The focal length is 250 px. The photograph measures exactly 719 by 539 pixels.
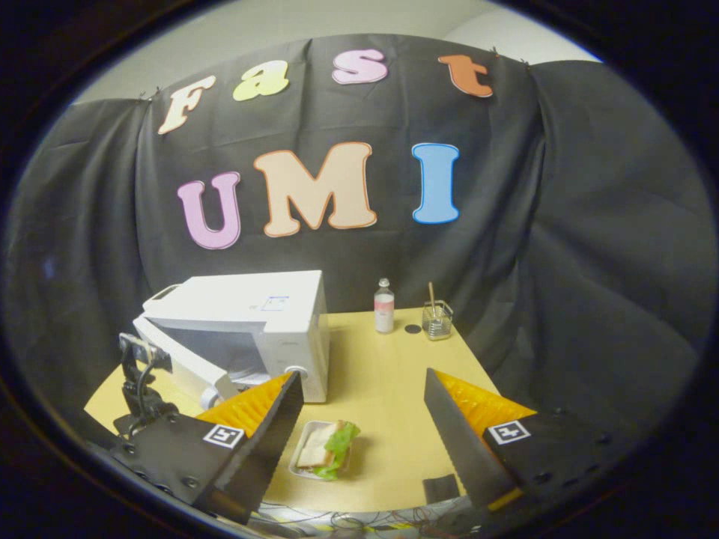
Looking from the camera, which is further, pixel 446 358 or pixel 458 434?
pixel 446 358

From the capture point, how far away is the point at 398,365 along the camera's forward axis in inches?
23.19

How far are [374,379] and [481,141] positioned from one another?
894 mm

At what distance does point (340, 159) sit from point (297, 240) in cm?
32.8

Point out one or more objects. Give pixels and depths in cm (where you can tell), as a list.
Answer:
- small bottle [383,305]: 71.4 cm
- glass jar [437,320]
- sandwich [326,448]: 26.1 cm

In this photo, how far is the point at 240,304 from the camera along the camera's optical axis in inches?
18.03

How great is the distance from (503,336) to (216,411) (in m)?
1.092

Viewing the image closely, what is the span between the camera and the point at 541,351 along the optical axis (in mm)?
700

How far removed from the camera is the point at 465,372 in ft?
1.740

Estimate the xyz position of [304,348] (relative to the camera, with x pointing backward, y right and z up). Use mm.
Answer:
(-388, -95, -154)

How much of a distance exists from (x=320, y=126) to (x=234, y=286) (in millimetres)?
591

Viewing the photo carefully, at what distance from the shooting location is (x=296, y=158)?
65.7 centimetres

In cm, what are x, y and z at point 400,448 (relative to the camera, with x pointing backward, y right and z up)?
(-33.0, 7.8, -38.6)

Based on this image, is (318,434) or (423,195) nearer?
(318,434)

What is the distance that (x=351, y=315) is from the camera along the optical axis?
86.0 centimetres

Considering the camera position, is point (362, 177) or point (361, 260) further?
point (361, 260)

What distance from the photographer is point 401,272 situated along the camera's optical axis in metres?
0.822

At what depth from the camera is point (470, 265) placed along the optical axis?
2.644 ft
